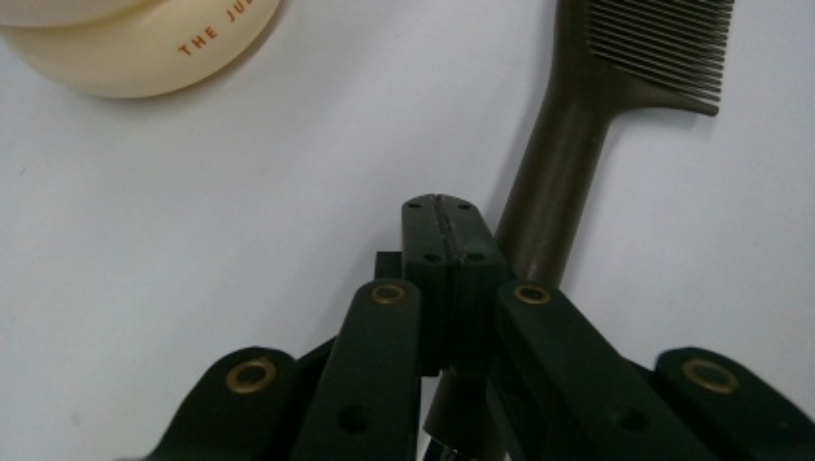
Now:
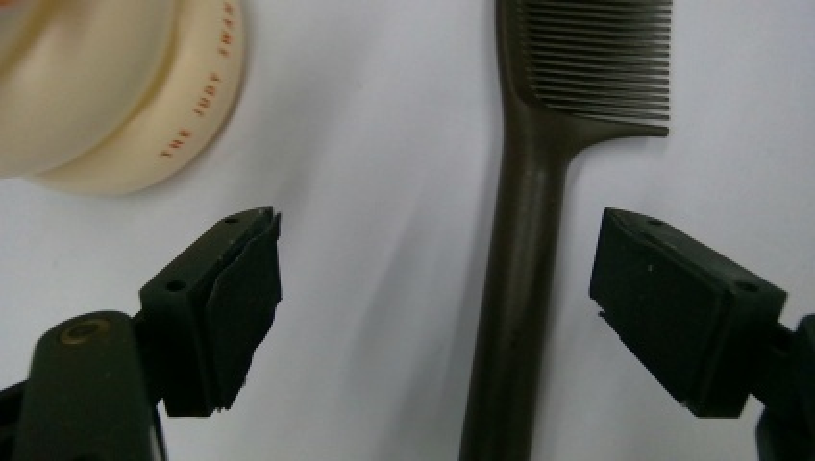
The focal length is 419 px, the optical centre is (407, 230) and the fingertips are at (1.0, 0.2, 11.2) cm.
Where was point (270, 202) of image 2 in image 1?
[287, 132]
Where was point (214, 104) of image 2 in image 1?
[248, 14]
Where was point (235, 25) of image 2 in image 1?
out of view
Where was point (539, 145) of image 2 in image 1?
[587, 86]
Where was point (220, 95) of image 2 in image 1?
[256, 8]
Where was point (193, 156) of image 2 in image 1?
[210, 74]
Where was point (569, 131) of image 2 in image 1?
[620, 85]
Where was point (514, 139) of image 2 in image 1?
[562, 78]
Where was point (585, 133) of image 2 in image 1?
[635, 92]
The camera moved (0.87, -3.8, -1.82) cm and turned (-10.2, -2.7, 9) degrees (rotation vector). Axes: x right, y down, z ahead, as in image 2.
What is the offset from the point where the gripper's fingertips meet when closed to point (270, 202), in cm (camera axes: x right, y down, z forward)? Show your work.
Match in image 1: (287, 132)
Lens distortion: small
With the camera's turn undone = (287, 132) rotated by (10.2, 2.7, -9) degrees = (282, 71)
Disparity in y = 71 - 202 = -131 px
Pixels from centre = 71 - 230 = -159 px
Depth = (focal length * move down - pixels from centre * move ahead) / disparity = (419 * (-3.8) - (-159) * (-1.82)) / (-131) = (-1592.2 - 289.38) / (-131) = -1881.58 / (-131) = 14.4 cm
Right of the camera = (x - centre x) * depth / focal length = (270 - 407) * 14.4 / 419 = -4.7 cm
Down from the camera = (y - centre y) * depth / focal length = (202 - 230) * 14.4 / 419 = -1.0 cm
Offset = (right, down, depth) - fingertips = (-4.7, -1.0, 14.4) - (1.0, 0.2, 11.2) = (-5.7, -1.2, 3.2) cm
Is that point where the fingertips would close? no
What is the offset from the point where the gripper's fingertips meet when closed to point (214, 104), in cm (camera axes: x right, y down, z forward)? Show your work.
Match in image 1: (248, 14)
Lens distortion: small
With the camera's turn undone = (248, 14) rotated by (10.2, 2.7, -9) degrees = (213, -55)
Disparity in y = -55 - 104 = -159 px
Pixels from centre = -55 - 230 = -285 px
Depth = (focal length * move down - pixels from centre * move ahead) / disparity = (419 * (-3.8) - (-285) * (-1.82)) / (-159) = (-1592.2 - 518.7) / (-159) = -2110.9 / (-159) = 13.3 cm
Right of the camera = (x - centre x) * depth / focal length = (214 - 407) * 13.3 / 419 = -6.1 cm
Down from the camera = (y - centre y) * depth / focal length = (104 - 230) * 13.3 / 419 = -4.0 cm
Offset = (right, down, depth) - fingertips = (-6.1, -4.0, 13.3) - (1.0, 0.2, 11.2) = (-7.1, -4.2, 2.1) cm
Is that point where the fingertips would close? no
